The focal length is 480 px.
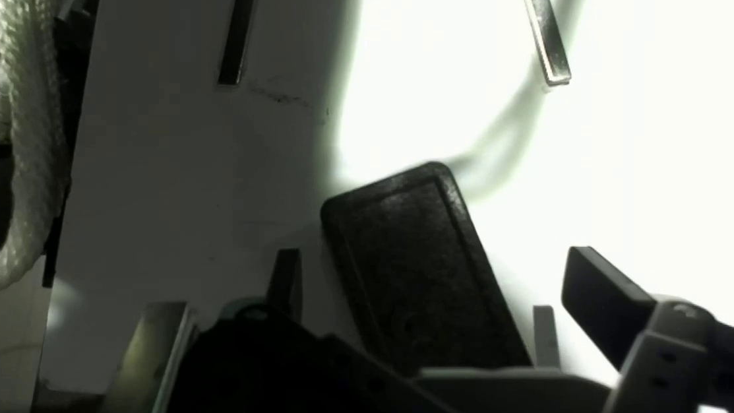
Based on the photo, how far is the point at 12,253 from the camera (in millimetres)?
236

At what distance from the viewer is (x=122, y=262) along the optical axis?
203mm

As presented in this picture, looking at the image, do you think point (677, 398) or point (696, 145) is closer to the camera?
point (677, 398)

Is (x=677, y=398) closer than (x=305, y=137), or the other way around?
(x=677, y=398)

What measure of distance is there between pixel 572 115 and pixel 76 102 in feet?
0.80

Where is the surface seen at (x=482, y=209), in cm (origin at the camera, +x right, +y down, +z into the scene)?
(4.7, 0.1, 19.8)

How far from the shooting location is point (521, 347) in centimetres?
17.5

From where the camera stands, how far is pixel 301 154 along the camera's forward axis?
8.24 inches

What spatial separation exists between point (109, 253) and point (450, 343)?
0.481 ft

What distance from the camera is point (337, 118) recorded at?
213 millimetres

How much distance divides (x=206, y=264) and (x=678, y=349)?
0.540ft

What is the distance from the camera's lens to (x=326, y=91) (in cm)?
21.6

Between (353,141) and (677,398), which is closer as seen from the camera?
(677,398)

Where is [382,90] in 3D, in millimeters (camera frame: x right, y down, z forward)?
(7, -51, 215)

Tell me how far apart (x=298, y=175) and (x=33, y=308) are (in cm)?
134.5

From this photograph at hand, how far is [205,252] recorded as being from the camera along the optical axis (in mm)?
201

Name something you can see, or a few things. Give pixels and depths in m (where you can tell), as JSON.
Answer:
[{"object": "white tabletop", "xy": [158, 196], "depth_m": 0.209}, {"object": "thick white rope", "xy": [30, 143]}, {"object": "duster", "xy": [401, 267], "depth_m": 0.185}]

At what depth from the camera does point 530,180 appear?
0.20 metres
